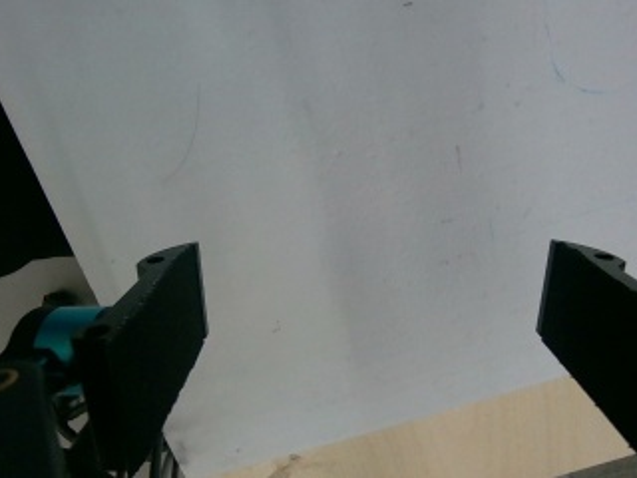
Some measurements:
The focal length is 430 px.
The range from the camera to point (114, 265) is 10.4 in.
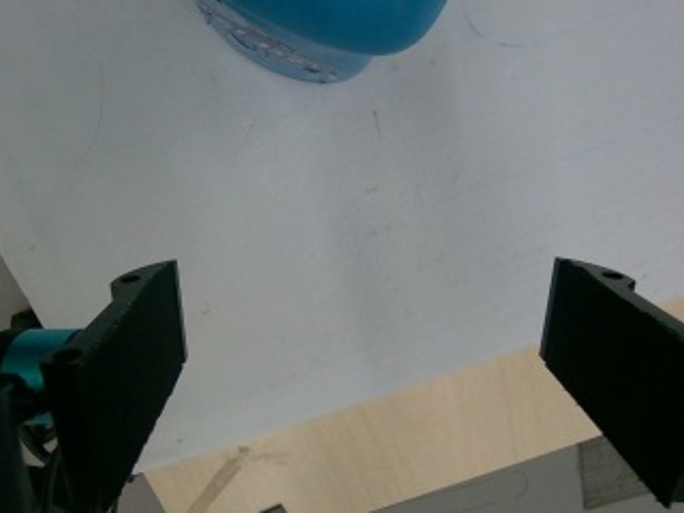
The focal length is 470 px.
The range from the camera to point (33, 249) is 10.4 in.
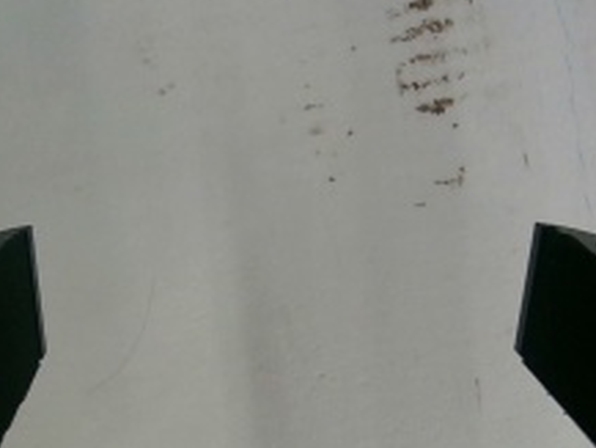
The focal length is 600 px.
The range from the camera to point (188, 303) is 10.2 in.
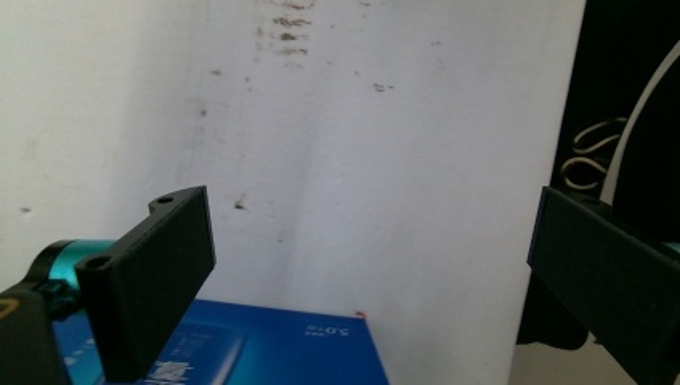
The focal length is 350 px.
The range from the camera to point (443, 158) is 11.4 in.
